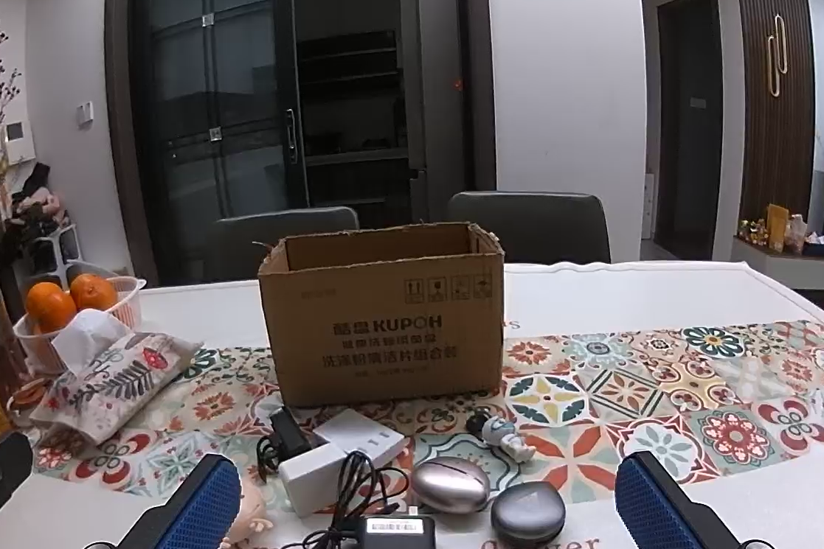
At the same distance, could all of the dark grey oval case at pixel (527,513) be captured in a frame sized to just contain the open cardboard box at pixel (383,320)?
yes

Lit by the same flash from equal distance, which of the open cardboard box at pixel (383,320) or the dark grey oval case at pixel (527,513) would block less of the light?
the dark grey oval case

